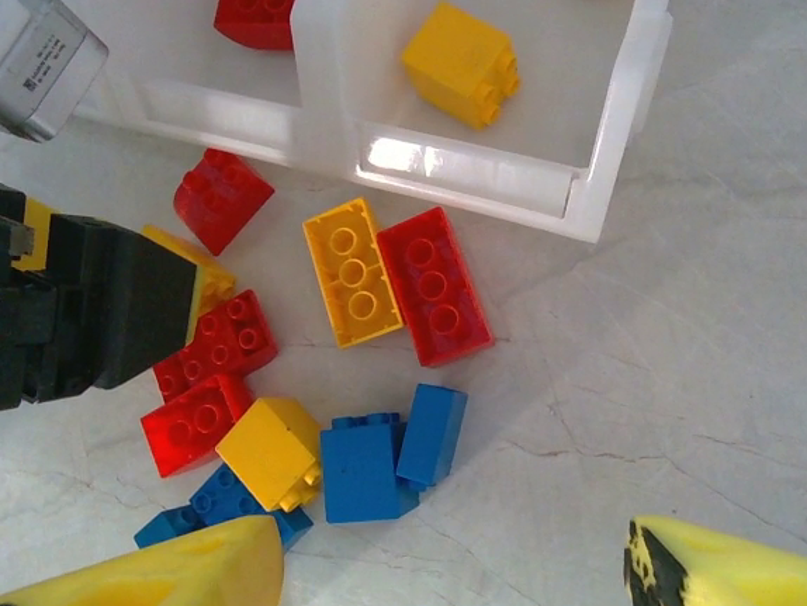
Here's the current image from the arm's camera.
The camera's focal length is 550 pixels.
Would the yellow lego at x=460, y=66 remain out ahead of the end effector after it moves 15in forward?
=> no
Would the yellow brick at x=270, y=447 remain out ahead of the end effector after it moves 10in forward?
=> no
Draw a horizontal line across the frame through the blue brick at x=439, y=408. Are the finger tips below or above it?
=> The finger tips appear below the blue brick at x=439, y=408 in the frame.
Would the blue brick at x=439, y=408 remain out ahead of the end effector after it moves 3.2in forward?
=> yes
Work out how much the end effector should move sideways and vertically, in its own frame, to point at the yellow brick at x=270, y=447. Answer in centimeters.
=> Go 7.7cm to the left and 7.6cm down.
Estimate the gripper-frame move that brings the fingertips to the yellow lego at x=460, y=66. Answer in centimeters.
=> It's 0.5cm to the right, 7.2cm up and 19.4cm forward.
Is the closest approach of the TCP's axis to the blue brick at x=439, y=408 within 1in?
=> no
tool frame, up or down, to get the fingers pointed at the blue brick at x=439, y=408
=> To aim directly at the blue brick at x=439, y=408, the end effector must shift, in its own frame, down.
